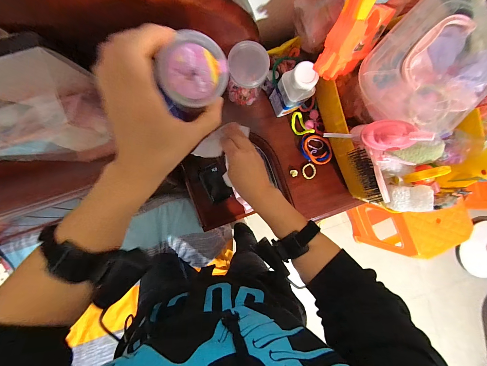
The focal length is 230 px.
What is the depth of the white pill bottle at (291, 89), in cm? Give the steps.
Opposite edges: (272, 108), (316, 72)
Real size ≈ 9.8 cm
Size in the image = sqrt((316 - 272)^2 + (108 - 72)^2) = 57 px
Distance from the camera = focal length * real size / size in the image = 230 * 9.8 / 57 = 39.5 cm
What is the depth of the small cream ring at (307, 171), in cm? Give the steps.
Opposite edges: (309, 162), (309, 179)
Real size ≈ 3.6 cm
Size in the image = 179 - 162 = 17 px
Distance from the camera = focal length * real size / size in the image = 230 * 3.6 / 17 = 48.7 cm
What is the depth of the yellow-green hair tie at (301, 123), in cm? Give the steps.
Opposite edges: (295, 111), (312, 133)
Real size ≈ 5.5 cm
Size in the image = sqrt((312 - 295)^2 + (133 - 111)^2) = 28 px
Distance from the camera = focal length * real size / size in the image = 230 * 5.5 / 28 = 45.2 cm
